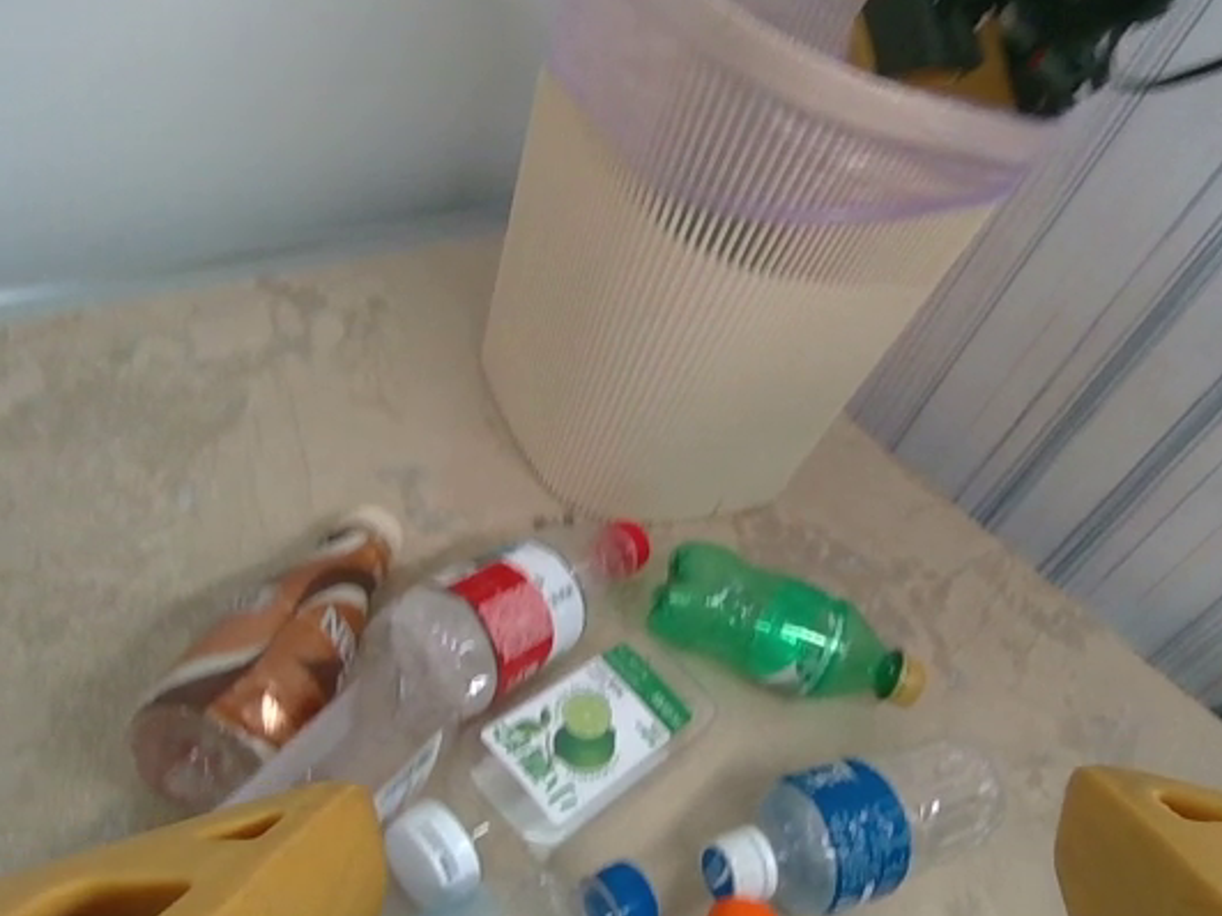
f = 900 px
Quick one: depth of the green bottle at (792, 638)? No need to be exact.
=> It's 49 centimeters away.
From this photo, how wide is the brown bottle at (265, 668)? No need to be exact.
=> Roughly 5 centimeters.
Between the brown bottle at (265, 668) and the green-and-white label, which is at greater depth?
=> The green-and-white label sits farther back.
How wide should I open the fingers to get around the green bottle at (792, 638)? No need to be exact.
=> I'd put it at 6 centimeters.
How long is the brown bottle at (265, 668) from one end to the other? No need to be exact.
=> 16 centimeters, roughly.
The brown bottle at (265, 668) to the green bottle at (792, 638), how far? No need to be exact.
=> Around 26 centimeters, point to point.
What does the green-and-white label measure across? No need to be exact.
=> Looks like 5 centimeters.
how long is the thing, the green bottle at (792, 638)
No need to be exact.
=> 16 centimeters.
